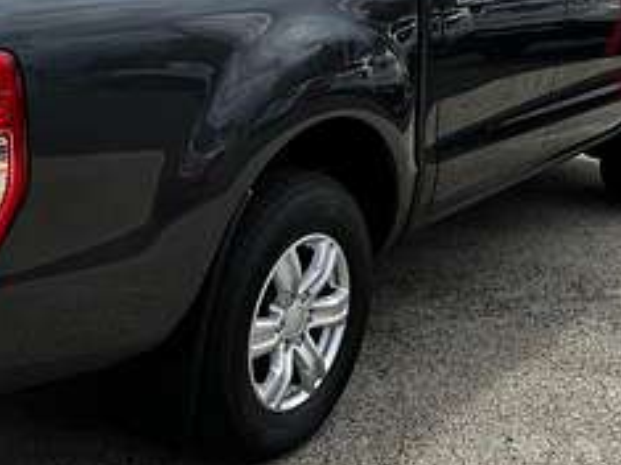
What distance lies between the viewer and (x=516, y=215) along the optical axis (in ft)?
19.0

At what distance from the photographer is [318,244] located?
10.7 feet

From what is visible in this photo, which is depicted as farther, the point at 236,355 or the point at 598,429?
the point at 598,429

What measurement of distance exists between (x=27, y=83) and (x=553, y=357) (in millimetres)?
2443

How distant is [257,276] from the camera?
9.74 ft

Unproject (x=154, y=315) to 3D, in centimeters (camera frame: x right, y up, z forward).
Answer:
(-36, -19, 274)

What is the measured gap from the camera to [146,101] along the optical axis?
252 cm

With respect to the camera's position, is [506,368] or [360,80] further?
[506,368]

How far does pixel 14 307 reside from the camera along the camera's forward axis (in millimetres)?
2399

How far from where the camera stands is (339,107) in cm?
312

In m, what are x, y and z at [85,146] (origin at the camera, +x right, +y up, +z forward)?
(-0.46, 0.17, 2.40)

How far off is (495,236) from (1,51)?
355cm

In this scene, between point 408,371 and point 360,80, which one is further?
point 408,371

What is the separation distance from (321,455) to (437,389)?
61 centimetres

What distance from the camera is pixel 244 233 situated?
2964 millimetres

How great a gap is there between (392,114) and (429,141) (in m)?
0.33

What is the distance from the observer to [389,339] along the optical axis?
4.23 meters

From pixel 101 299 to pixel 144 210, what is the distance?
216 mm

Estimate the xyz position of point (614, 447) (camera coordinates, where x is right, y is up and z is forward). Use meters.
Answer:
(0.87, -0.62, 3.56)

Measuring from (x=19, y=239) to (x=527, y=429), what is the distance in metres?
1.87

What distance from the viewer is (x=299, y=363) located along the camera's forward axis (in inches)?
130
